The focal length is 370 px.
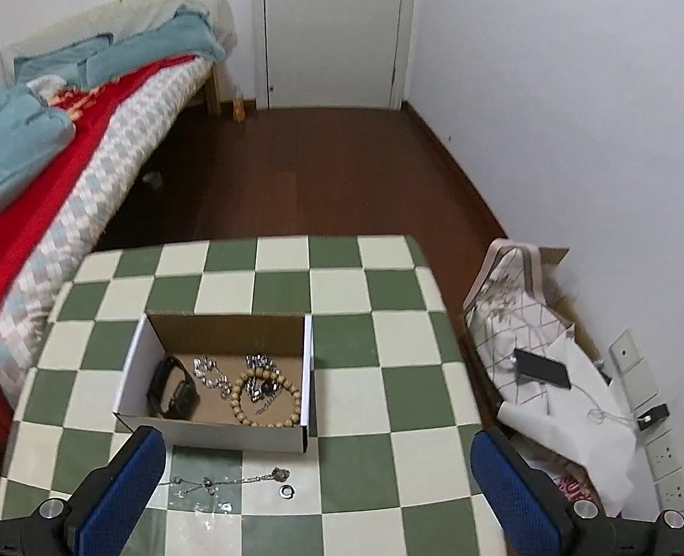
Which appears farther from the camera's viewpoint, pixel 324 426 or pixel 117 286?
pixel 117 286

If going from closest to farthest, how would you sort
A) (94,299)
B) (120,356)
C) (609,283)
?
1. (120,356)
2. (94,299)
3. (609,283)

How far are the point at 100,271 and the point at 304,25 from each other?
2.04 m

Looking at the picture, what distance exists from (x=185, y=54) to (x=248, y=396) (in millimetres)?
1837

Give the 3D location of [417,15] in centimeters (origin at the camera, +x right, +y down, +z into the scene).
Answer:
(48.6, -162.9, 180.2)

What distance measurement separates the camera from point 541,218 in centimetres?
104.4

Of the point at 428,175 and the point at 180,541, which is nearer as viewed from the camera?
the point at 180,541

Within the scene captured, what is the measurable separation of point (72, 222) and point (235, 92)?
73.72 inches

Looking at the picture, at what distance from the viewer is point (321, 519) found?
289mm

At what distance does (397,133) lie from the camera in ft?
6.68

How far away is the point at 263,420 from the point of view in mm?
355

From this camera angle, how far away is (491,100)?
1.26 meters

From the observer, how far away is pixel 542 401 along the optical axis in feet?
2.14

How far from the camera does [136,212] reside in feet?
4.46

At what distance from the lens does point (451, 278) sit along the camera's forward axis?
1.20m

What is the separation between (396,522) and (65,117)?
1.18 m

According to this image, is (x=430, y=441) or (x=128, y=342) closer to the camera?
(x=430, y=441)

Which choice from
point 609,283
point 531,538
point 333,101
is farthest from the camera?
point 333,101

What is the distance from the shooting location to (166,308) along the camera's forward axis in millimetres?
453

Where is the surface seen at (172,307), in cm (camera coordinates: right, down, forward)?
(-22.7, 3.5, 45.5)

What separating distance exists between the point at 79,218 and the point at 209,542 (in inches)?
25.57

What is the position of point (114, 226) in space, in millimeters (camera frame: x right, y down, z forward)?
(-913, -235, 1284)

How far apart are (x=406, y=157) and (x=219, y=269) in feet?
4.99
